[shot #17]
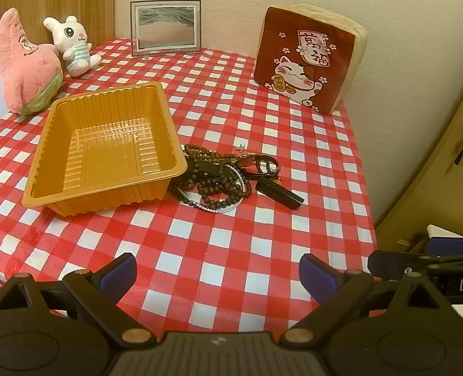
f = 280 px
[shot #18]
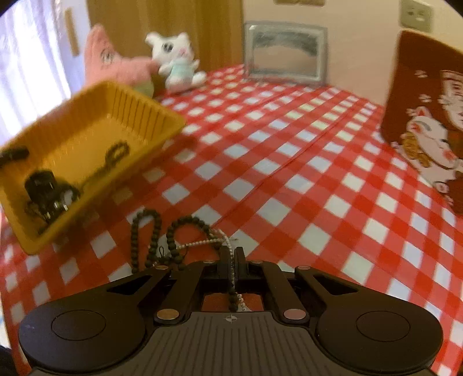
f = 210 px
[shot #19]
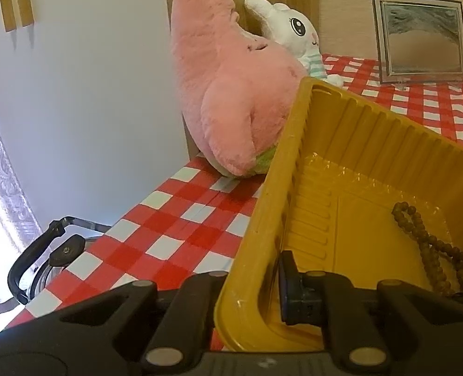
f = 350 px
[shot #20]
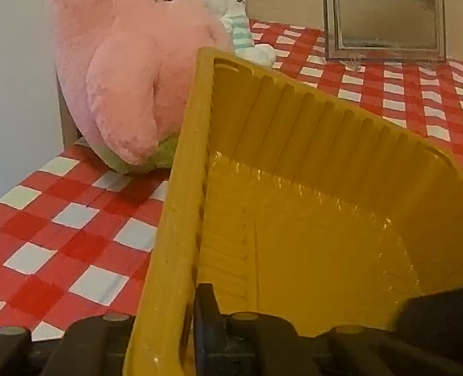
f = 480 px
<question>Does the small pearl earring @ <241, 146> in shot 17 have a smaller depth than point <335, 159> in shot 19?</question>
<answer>no</answer>
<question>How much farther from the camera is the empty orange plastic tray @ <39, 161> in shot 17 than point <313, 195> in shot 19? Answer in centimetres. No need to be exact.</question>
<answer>5</answer>
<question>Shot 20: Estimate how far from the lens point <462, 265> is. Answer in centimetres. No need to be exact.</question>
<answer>27</answer>
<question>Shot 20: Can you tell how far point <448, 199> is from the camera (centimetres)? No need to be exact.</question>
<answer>31</answer>
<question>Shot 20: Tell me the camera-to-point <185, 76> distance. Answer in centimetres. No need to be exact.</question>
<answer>33</answer>
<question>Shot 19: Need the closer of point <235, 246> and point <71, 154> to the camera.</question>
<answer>point <235, 246></answer>
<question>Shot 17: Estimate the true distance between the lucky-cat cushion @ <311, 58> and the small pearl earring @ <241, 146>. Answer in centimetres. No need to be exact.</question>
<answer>30</answer>
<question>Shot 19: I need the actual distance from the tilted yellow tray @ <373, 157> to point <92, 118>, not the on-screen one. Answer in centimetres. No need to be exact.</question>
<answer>45</answer>
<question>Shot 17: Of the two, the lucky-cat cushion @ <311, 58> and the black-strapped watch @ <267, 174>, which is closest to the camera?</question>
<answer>black-strapped watch</answer>
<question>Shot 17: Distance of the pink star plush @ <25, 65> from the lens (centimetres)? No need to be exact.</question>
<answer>41</answer>
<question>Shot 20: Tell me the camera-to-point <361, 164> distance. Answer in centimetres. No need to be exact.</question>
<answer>33</answer>
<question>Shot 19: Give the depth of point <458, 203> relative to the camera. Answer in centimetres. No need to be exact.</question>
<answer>29</answer>
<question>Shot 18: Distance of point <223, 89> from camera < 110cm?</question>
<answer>yes</answer>
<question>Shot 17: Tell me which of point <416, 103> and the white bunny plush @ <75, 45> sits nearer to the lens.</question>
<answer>white bunny plush @ <75, 45></answer>
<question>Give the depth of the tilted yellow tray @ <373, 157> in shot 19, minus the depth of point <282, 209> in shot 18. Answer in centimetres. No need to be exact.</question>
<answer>8</answer>
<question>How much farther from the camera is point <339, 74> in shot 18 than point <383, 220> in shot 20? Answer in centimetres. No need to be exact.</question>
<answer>14</answer>
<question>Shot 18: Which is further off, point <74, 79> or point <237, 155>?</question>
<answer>point <74, 79></answer>
